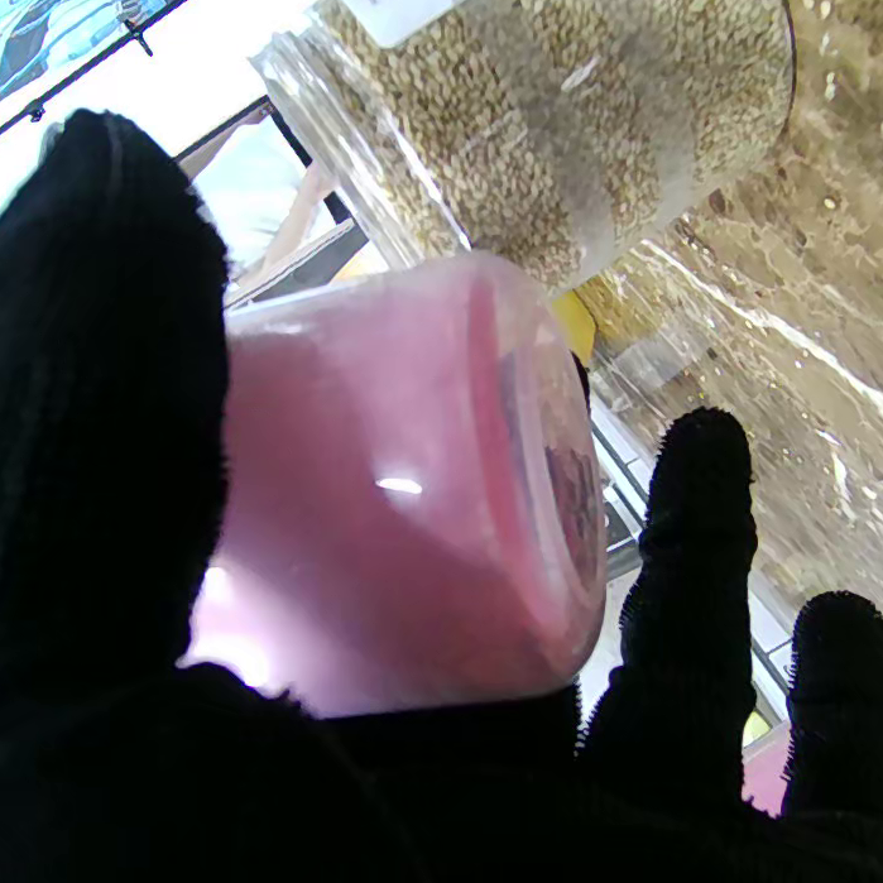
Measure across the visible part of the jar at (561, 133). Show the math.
Actual size ≈ 10.2 cm
Edges: (298, 133), (780, 133)
Apparent size = 780 - 298 = 482 px
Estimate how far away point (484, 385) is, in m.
0.085
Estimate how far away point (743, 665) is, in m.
0.118
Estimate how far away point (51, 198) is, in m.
0.062
